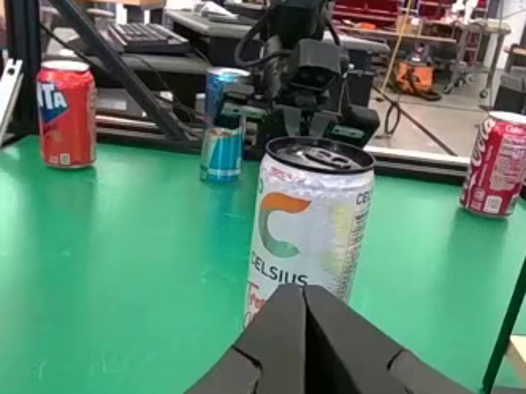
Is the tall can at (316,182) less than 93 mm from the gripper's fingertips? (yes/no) No.
